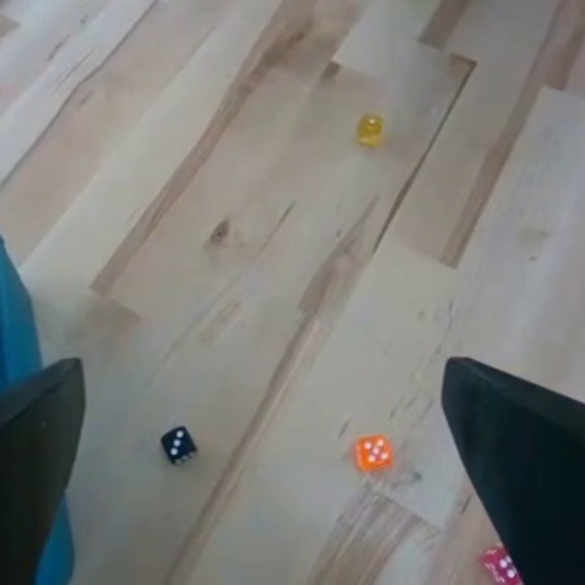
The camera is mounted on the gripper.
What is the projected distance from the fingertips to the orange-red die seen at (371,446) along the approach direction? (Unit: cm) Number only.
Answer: 12.7
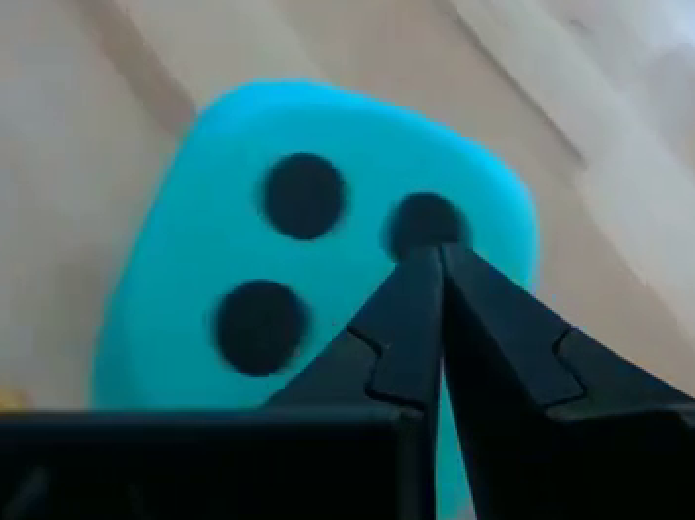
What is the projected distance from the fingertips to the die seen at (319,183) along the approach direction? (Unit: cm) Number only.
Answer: 1.9
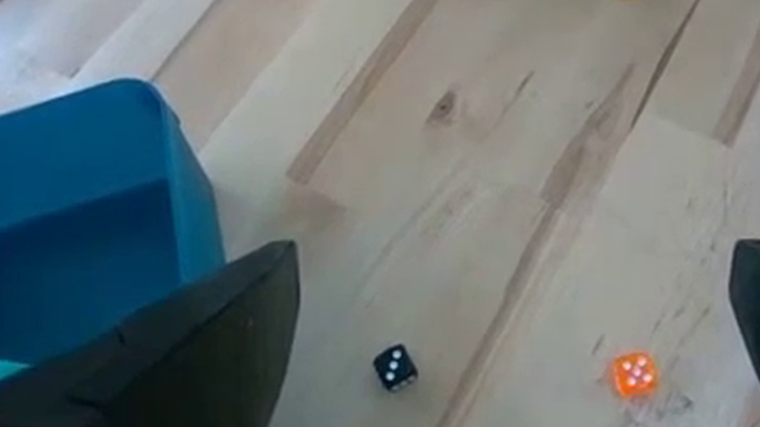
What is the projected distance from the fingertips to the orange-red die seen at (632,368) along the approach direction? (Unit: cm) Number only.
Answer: 12.4
